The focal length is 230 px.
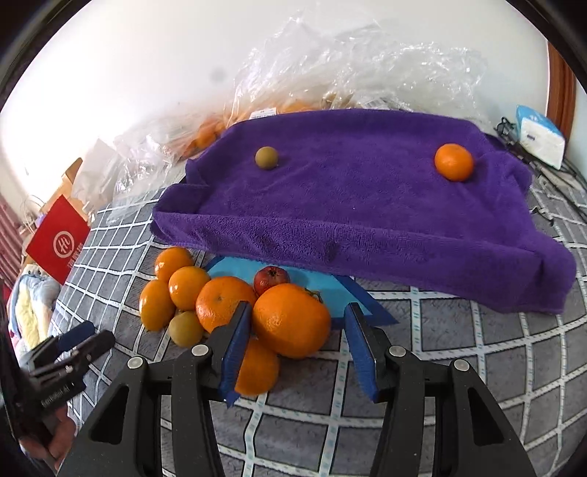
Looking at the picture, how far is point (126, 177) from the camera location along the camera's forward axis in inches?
11.89

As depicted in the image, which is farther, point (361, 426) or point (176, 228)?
point (176, 228)

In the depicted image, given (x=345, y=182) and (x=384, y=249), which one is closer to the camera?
(x=384, y=249)

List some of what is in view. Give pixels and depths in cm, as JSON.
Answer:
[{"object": "purple towel", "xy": [367, 205], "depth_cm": 17.5}, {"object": "bed", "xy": [458, 345], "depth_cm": 9.8}]

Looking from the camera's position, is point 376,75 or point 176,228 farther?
point 376,75

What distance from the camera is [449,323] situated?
10.8 centimetres

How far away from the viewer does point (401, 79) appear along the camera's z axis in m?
0.240

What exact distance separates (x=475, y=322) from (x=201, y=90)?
0.567 m

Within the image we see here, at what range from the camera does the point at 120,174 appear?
301 millimetres

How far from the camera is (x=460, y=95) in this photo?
21.8 centimetres

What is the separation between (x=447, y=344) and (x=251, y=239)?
0.143 metres

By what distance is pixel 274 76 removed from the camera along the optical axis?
0.977 ft

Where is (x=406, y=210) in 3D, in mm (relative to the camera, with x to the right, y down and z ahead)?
(85, -31, 162)

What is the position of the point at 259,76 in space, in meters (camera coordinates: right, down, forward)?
(-0.066, -0.297, 0.301)

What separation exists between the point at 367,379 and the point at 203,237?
155mm

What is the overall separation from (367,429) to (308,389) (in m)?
0.040

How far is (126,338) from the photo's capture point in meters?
0.148

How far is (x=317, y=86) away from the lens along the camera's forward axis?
11.73 inches
